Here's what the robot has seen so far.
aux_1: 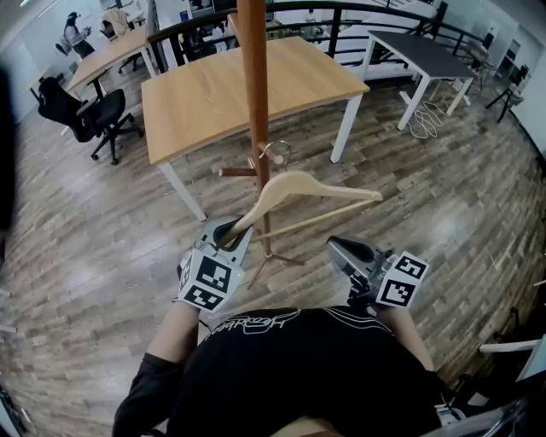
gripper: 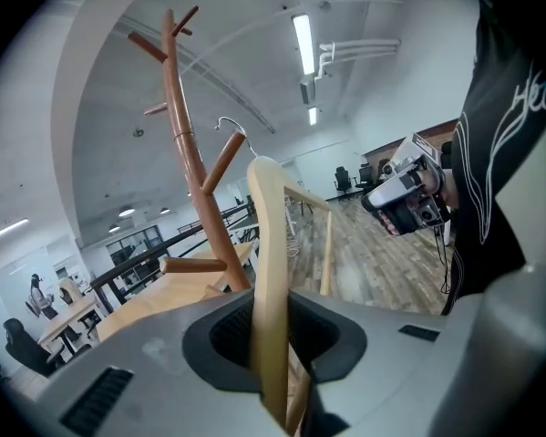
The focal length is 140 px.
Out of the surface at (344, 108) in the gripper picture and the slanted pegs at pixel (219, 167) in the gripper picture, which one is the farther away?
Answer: surface at (344, 108) in the gripper picture
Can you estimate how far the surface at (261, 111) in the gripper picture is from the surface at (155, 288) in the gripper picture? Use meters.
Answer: 4.45
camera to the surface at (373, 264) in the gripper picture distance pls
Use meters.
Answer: 1.34
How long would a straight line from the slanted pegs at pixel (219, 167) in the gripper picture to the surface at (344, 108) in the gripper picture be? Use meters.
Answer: 5.56
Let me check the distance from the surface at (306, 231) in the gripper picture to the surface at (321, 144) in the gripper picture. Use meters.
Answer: 3.80
